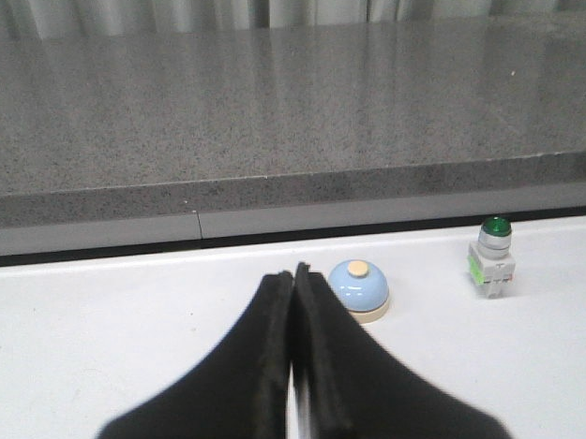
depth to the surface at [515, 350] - 41.1 centimeters
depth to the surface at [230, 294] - 48.1 centimeters
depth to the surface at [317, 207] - 52.3 centimeters
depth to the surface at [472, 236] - 53.5 centimeters
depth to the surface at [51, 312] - 47.2 centimeters
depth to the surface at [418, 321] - 44.2 centimeters
